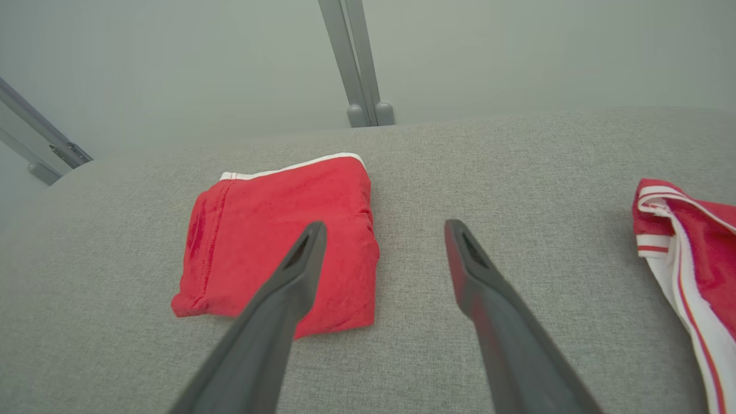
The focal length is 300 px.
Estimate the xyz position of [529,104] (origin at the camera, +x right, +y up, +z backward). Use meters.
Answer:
(0.346, 0.221, -0.623)

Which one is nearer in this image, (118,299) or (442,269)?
(442,269)

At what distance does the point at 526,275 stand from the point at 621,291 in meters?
0.064

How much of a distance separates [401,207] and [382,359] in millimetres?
137

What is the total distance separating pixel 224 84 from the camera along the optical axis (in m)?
0.708

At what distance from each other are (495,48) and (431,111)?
0.180m

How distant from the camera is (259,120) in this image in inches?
30.51

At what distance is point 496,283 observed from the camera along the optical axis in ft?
0.255

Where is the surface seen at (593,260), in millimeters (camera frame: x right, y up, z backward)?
(175, -42, -224)

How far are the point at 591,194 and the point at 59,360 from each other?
0.515 meters

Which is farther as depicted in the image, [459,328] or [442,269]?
[442,269]

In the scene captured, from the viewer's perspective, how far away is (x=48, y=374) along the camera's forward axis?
0.258 meters

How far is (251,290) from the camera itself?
0.701ft

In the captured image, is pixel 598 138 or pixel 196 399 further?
pixel 598 138

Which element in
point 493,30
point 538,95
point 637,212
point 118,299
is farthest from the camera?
point 538,95

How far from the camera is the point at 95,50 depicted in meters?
0.684

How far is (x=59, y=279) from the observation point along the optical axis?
331 millimetres

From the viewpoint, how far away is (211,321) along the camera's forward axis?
0.254 meters

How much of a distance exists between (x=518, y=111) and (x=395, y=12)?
333 mm

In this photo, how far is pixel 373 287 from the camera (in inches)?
8.87

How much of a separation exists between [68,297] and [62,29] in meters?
0.728

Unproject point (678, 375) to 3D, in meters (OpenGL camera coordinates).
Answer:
(0.192, -0.105, -0.170)

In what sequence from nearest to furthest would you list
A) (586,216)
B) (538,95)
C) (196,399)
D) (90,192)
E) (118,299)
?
(196,399) < (586,216) < (118,299) < (90,192) < (538,95)
